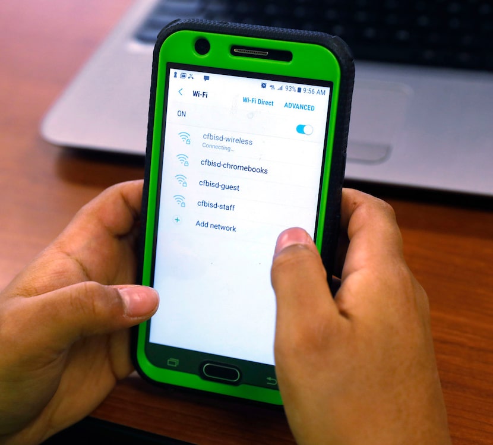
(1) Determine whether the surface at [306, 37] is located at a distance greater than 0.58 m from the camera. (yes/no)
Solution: no
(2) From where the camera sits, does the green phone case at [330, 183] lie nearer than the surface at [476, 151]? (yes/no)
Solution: yes
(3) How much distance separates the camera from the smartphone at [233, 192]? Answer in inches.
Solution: That's 13.8 in.
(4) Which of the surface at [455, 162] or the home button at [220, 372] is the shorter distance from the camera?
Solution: Closer: the home button at [220, 372]
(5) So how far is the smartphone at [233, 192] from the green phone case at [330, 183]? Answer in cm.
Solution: It comes to 4.0 cm.
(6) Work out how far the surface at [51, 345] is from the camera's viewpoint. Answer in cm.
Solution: Roughly 31.9 cm.
